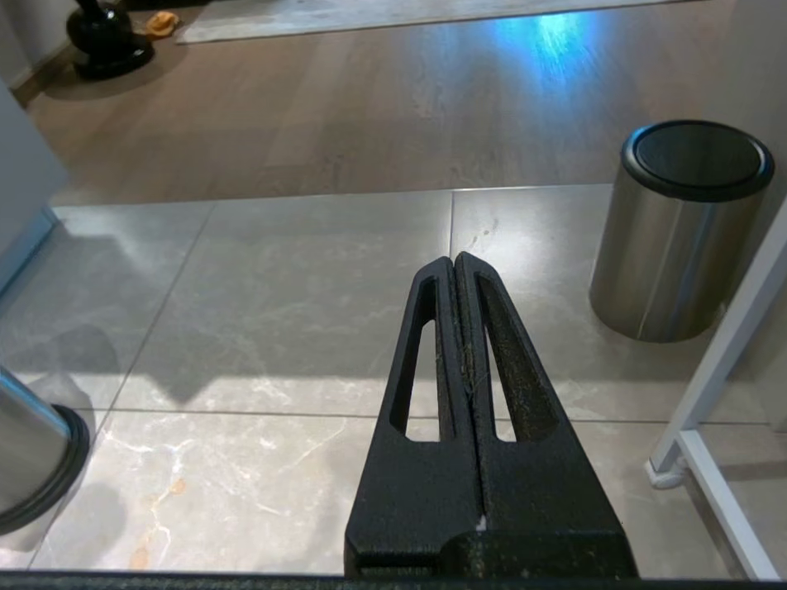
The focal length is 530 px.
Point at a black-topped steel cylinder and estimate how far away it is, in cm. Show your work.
Position in the image: (694, 163)
Edges: (635, 339), (711, 122)
Span in pixels = sqrt((711 - 635)^2 + (339 - 122)^2) = 230 px
True span: about 35.9 cm
Depth = focal length * true span / span in pixels = 530 * 35.9 / 230 = 82.7 cm
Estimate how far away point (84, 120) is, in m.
1.657
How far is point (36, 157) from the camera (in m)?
1.185
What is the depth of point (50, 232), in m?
1.289
